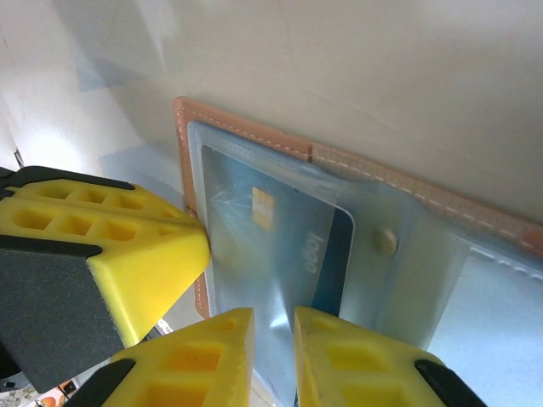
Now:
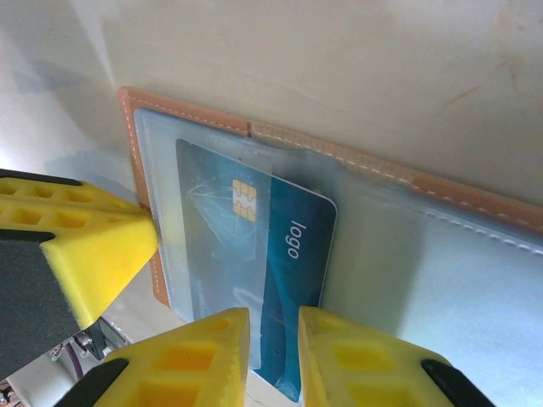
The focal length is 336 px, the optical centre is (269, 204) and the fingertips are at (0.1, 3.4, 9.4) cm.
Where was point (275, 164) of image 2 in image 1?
[338, 197]
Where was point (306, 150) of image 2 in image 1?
[379, 183]
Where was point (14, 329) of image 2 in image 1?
[60, 343]
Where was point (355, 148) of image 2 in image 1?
[441, 186]
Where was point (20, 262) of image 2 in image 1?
[66, 277]
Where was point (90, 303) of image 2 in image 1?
[136, 322]
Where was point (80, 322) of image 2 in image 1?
[125, 341]
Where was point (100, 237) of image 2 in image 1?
[149, 253]
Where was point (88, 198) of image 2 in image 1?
[139, 205]
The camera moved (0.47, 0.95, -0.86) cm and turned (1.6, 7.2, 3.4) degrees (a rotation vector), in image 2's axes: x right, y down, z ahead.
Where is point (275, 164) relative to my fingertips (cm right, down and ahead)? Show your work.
Match in image 1: (338, 197)
Lens distortion: small
Without the rotation = (338, 197) rotated by (-1.6, -7.2, -3.4) degrees = (295, 204)
Disparity in y = 204 - 164 = 40 px
Pixels from centre = 204 - 204 = 0 px
Depth = (focal length * move down - pixels from centre * move ahead) / disparity = (336 * 0.95 - 0 * (-0.86)) / 40 = (319.2 - 0) / 40 = 319.2 / 40 = 8.0 cm
Right of the camera = (x - centre x) * depth / focal length = (275 - 269) * 8.0 / 336 = 0.1 cm
Down from the camera = (y - centre y) * depth / focal length = (164 - 204) * 8.0 / 336 = -1.0 cm
From the fingertips = (right, down, depth) - fingertips = (0.1, -1.0, 8.0) - (0.1, 3.4, 9.4) = (0.0, -4.4, -1.4) cm
Would closing now pinch that exact spot? no
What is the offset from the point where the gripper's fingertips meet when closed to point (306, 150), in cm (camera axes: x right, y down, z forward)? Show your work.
Match in image 1: (379, 183)
Lens distortion: small
Without the rotation = (379, 183) rotated by (-1.6, -7.2, -3.4) degrees = (333, 188)
Disparity in y = 188 - 150 = 38 px
Pixels from centre = 188 - 204 = -16 px
Depth = (focal length * move down - pixels from centre * move ahead) / disparity = (336 * 0.95 - (-16) * (-0.86)) / 38 = (319.2 - 13.76) / 38 = 305.44 / 38 = 8.0 cm
Right of the camera = (x - centre x) * depth / focal length = (306 - 269) * 8.0 / 336 = 0.9 cm
Down from the camera = (y - centre y) * depth / focal length = (150 - 204) * 8.0 / 336 = -1.3 cm
From the fingertips = (right, down, depth) - fingertips = (0.9, -1.3, 8.0) - (0.1, 3.4, 9.4) = (0.8, -4.7, -1.4) cm
Would closing now pinch that exact spot? no
